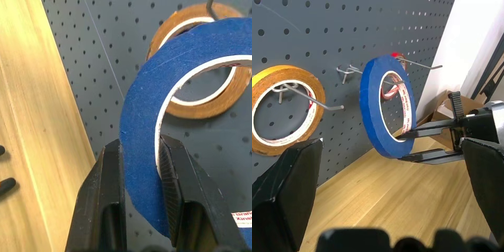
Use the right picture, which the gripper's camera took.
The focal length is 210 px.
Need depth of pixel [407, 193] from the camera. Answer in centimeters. 41.2 centimeters
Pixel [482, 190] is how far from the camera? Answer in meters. 0.087 meters
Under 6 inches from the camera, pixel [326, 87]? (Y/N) N
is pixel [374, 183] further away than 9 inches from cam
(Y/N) Y
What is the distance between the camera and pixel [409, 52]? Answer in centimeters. 39.9 centimeters
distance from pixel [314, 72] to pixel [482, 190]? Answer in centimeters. 21.1 centimeters
